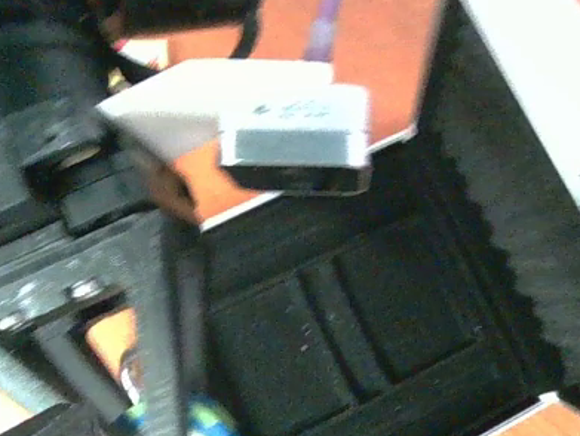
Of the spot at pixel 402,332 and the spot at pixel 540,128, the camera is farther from the spot at pixel 402,332.
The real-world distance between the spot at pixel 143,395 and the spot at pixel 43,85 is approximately 9.1 centimetres.
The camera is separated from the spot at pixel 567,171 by 17.9 centimetres.
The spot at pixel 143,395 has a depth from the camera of 16.0 centimetres.
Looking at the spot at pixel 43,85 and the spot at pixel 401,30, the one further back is the spot at pixel 401,30.
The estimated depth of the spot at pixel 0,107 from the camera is 16.6 centimetres.
